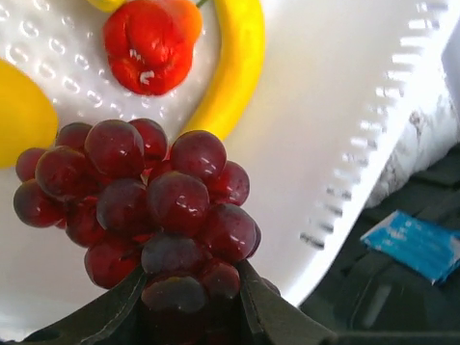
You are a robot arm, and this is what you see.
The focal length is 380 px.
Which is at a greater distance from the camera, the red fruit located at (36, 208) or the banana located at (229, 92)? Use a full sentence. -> Of the red fruit located at (36, 208) and the banana located at (229, 92), the one farther from the camera is the banana.
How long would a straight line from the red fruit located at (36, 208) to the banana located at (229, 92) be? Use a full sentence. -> The distance separating the red fruit located at (36, 208) and the banana located at (229, 92) is roughly 19.6 cm.
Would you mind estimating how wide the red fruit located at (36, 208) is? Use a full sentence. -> For the red fruit located at (36, 208), the width is 2.0 cm.
